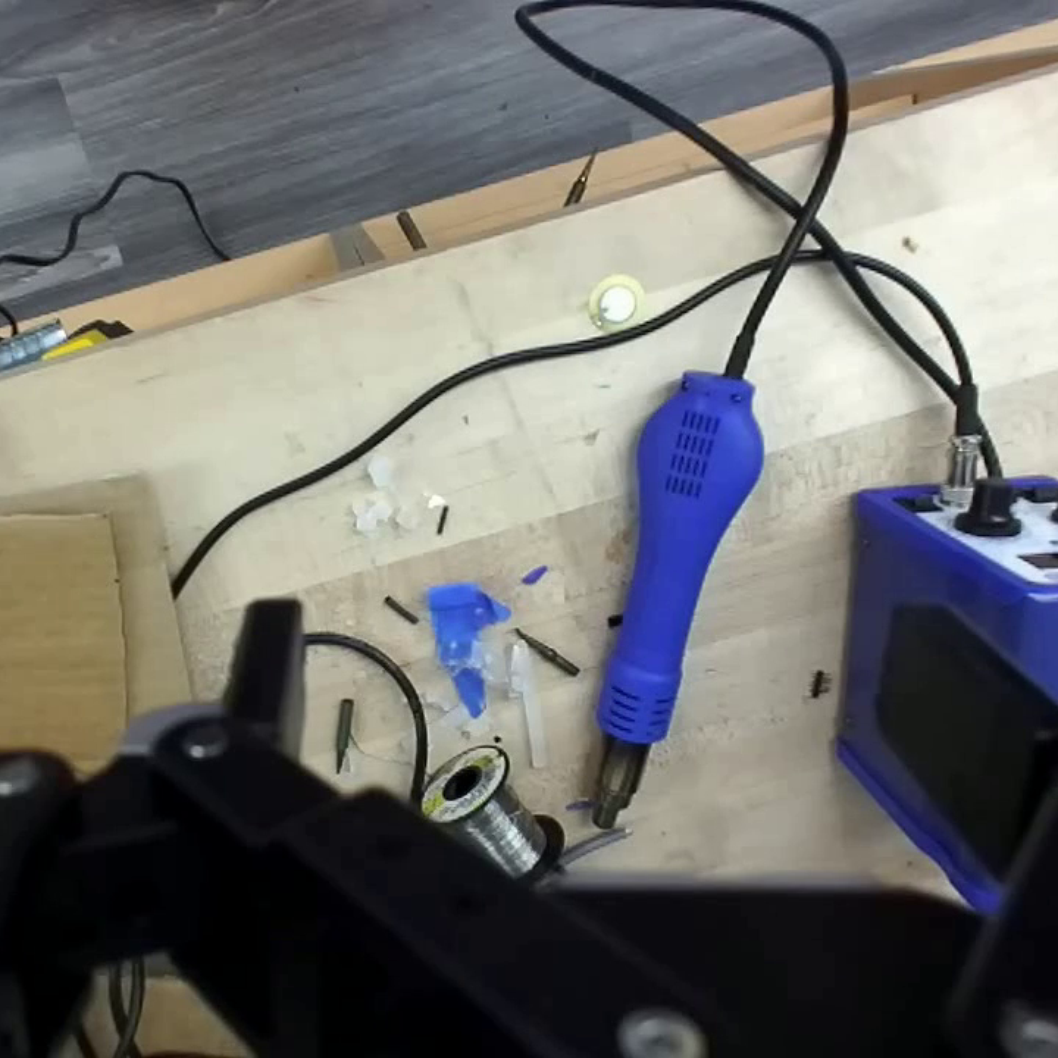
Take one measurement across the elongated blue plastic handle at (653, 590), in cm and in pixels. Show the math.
Real size ~ 18.2 cm
Opposite edges: (607, 731), (725, 377)
Apparent size = sqrt((725 - 607)**2 + (731 - 377)**2) = 373 px
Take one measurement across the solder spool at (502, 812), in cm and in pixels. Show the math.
Real size ~ 7.5 cm
Opposite edges: (441, 766), (559, 855)
Apparent size = sqrt((559 - 441)**2 + (855 - 766)**2) = 148 px
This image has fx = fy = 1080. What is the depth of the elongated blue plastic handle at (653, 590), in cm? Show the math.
Distance from the camera = focal length * real size / apparent size = 1080 * 18.2 / 373 = 52.7 cm
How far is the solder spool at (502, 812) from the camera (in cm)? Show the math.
Distance from the camera = focal length * real size / apparent size = 1080 * 7.5 / 148 = 54.7 cm
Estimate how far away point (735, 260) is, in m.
0.497
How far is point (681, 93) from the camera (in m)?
1.355
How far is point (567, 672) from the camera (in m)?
0.557
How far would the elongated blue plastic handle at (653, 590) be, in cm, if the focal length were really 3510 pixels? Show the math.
Distance from the camera = focal length * real size / apparent size = 3510 * 18.2 / 373 = 171.3 cm
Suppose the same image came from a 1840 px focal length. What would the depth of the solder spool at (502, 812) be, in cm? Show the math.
Distance from the camera = focal length * real size / apparent size = 1840 * 7.5 / 148 = 93.2 cm
